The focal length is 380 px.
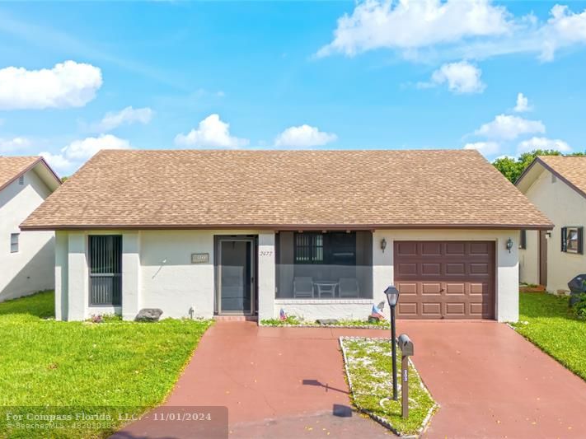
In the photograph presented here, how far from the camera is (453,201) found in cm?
1155

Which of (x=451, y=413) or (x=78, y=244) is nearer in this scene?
(x=451, y=413)

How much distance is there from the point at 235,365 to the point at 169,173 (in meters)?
7.92

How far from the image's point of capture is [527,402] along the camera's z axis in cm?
622

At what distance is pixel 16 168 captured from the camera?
14.7 m

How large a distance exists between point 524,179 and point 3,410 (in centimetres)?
1852

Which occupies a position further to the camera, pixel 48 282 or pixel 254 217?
pixel 48 282

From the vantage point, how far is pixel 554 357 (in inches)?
318

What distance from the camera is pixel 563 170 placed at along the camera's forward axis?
563 inches

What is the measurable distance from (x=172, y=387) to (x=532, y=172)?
16082 millimetres

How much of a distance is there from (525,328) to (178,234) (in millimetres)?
9665

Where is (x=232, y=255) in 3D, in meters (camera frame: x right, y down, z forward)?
(-1.75, 1.05, 11.10)

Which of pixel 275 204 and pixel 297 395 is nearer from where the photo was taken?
pixel 297 395

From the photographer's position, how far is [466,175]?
13336 mm

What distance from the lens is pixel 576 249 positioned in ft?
43.7

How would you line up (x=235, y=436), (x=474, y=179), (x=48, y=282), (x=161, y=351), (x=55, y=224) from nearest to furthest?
(x=235, y=436), (x=161, y=351), (x=55, y=224), (x=474, y=179), (x=48, y=282)

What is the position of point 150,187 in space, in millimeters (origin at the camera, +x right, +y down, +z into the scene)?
(-4614, -1040, 12339)

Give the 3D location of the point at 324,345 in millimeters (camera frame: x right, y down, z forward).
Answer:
(722, 2916, 8858)

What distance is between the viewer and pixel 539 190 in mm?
15924

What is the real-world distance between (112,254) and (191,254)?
227cm

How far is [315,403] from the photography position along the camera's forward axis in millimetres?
6093

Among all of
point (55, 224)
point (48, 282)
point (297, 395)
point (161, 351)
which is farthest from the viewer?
point (48, 282)

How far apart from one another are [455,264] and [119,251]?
31.4 ft
